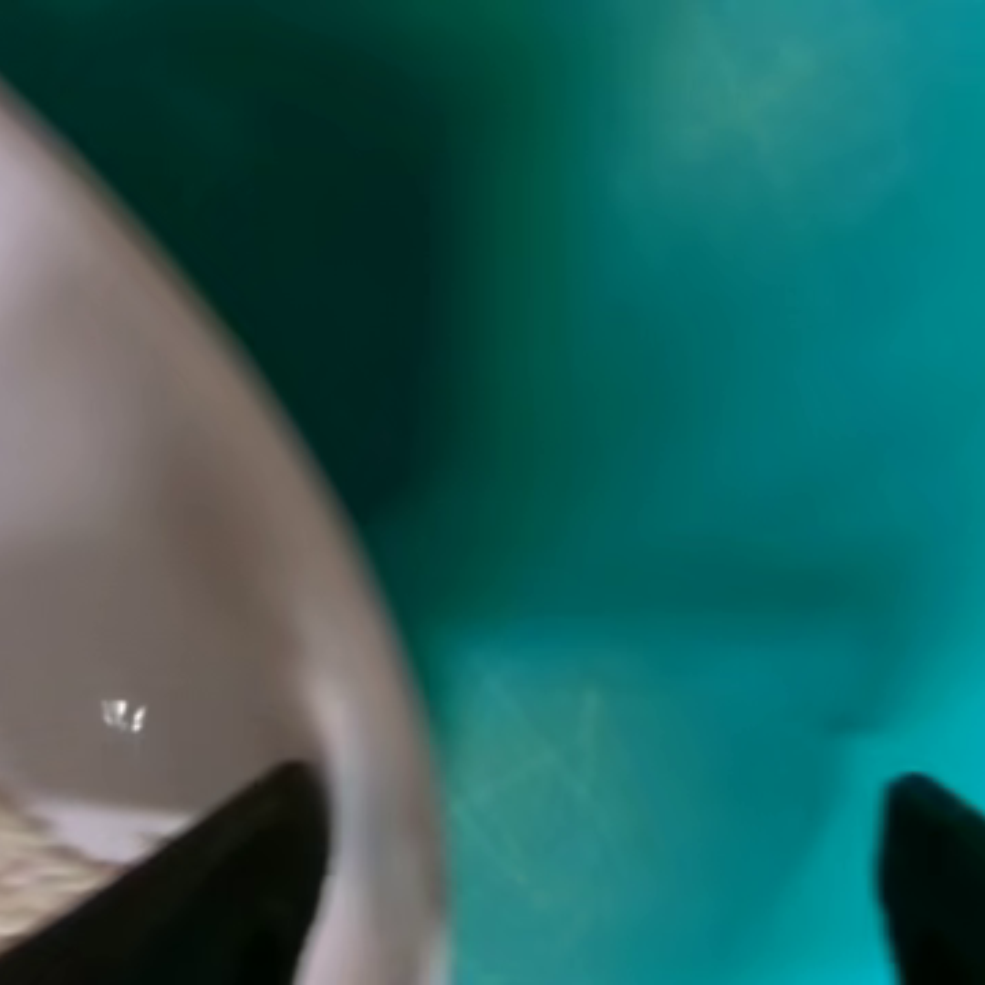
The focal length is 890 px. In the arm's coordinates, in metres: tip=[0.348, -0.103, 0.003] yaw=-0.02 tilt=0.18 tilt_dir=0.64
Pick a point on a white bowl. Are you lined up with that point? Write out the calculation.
White bowl: at (36, 518)
Where the gripper would land: (589, 767)
Error right in the image ≈ -0.053 m
Error up in the image ≈ 0.033 m
Image right, in the arm's axes = (cos(yaw), sin(yaw)) = (cos(-0.02), sin(-0.02)) = (1.000, -0.020)
Image up, in the arm's axes = (-sin(yaw), cos(yaw)) = (0.020, 1.000)
Move = error right * image right + error up * image up = -0.053 * (1.000, -0.020) + 0.033 * (0.020, 1.000) = (-0.052, 0.034) m
New position = tip + move = (0.348, -0.103) + (-0.052, 0.034) = (0.296, -0.069) m
Distance to move = sqrt((-0.052)^2 + 0.034^2) = 0.062 m
Lined up (within 0.02 m)? 0.062 >= 0.02, so no
